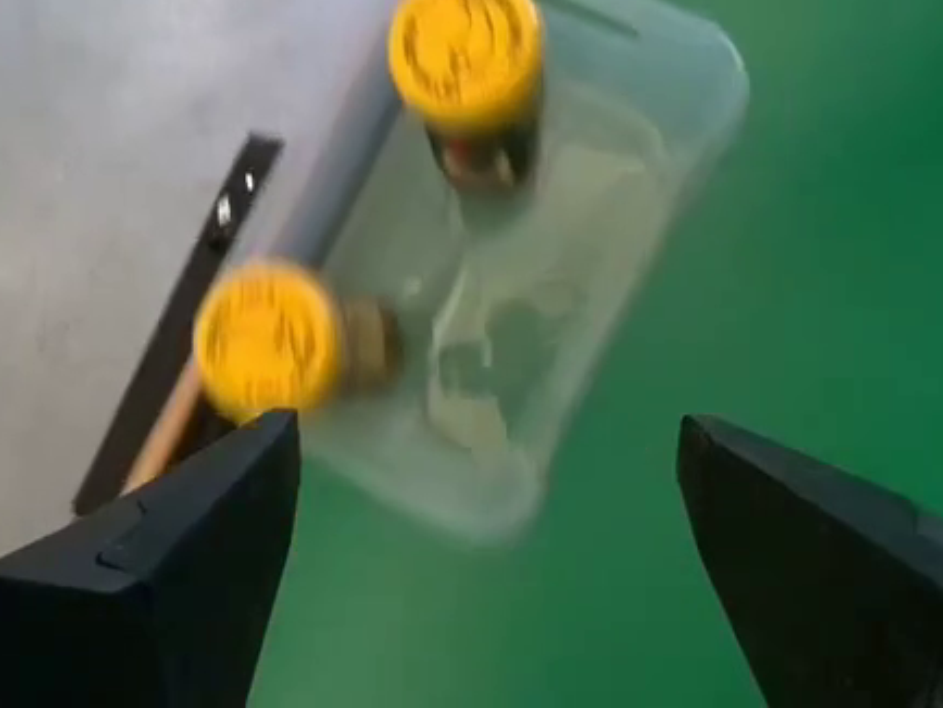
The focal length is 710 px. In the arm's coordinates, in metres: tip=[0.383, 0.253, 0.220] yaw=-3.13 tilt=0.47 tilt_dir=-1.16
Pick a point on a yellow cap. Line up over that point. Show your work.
Yellow cap: at (468, 20)
Spot straight below the gripper: (525, 402)
Gap right in the image: about -0.011 m
Gap up in the image: about 0.119 m
Image right, in the arm's axes = (cos(yaw), sin(yaw)) = (cos(-3.13), sin(-3.13)) = (-1.000, -0.012)
Image up, in the arm's axes = (-sin(yaw), cos(yaw)) = (0.012, -1.000)
Move = gap right * image right + gap up * image up = -0.011 * (-1.000, -0.012) + 0.119 * (0.012, -1.000) = (0.012, -0.119) m
New position = tip + move = (0.383, 0.253) + (0.012, -0.119) = (0.395, 0.134) m
Distance to move = sqrt(0.012^2 + (-0.119)^2) = 0.120 m
Lined up before moving (within 0.02 m)? 0.120 >= 0.02, so no
